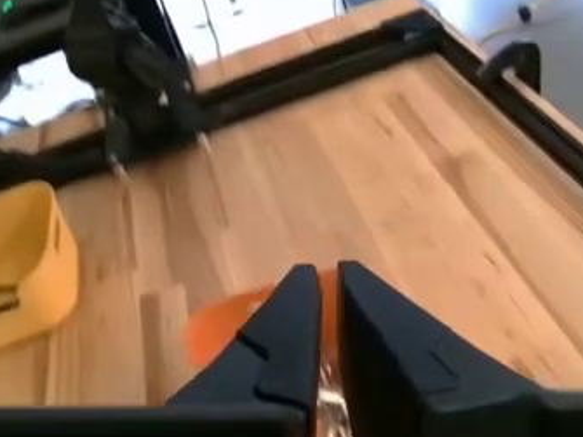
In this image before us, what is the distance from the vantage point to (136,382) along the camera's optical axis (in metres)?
0.466

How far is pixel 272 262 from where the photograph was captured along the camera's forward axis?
0.523 metres

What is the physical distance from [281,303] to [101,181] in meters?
0.637

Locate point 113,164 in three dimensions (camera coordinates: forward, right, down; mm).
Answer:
(668, -213, -65)

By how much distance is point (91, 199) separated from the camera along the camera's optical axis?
25.83 inches

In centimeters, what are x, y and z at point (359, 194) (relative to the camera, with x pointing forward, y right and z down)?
(56.0, 6.6, -2.4)

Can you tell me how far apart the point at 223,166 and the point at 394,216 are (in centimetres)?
21.5

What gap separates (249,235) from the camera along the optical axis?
0.554m

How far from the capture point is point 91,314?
0.530 meters

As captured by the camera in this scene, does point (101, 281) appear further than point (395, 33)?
No

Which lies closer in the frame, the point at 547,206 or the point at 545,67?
the point at 547,206

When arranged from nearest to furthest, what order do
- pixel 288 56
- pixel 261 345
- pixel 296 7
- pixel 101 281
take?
pixel 261 345 → pixel 101 281 → pixel 288 56 → pixel 296 7

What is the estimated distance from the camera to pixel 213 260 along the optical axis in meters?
0.542

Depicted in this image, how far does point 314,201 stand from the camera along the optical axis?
56.8 centimetres

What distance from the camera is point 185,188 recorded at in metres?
0.631

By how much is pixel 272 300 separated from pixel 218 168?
0.568 m

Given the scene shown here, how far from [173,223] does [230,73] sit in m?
0.275

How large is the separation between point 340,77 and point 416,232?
0.903 feet

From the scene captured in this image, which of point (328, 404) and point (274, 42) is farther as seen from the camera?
point (274, 42)

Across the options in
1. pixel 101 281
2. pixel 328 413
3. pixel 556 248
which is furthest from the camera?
pixel 101 281

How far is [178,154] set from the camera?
681 mm

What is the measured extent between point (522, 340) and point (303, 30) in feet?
1.805

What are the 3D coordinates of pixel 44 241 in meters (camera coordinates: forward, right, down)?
(0.594, -0.264, 0.024)
